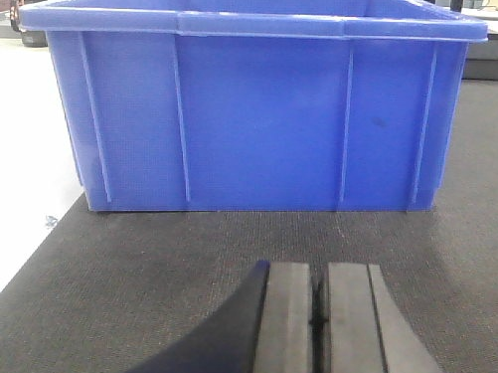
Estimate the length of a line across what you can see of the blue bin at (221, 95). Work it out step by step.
True span ≈ 31.5 cm
Edge pixels: (60, 95), (457, 95)
Apparent span = 457 − 60 = 397 px
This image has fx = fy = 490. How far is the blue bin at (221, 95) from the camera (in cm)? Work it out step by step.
Depth = focal length × true span / apparent span = 490 × 31.5 / 397 = 38.9 cm
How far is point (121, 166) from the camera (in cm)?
40.9
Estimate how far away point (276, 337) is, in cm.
9.1
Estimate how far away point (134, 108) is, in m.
0.386
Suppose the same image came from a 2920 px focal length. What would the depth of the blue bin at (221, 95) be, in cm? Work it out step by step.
Depth = focal length × true span / apparent span = 2920 × 31.5 / 397 = 231.7 cm
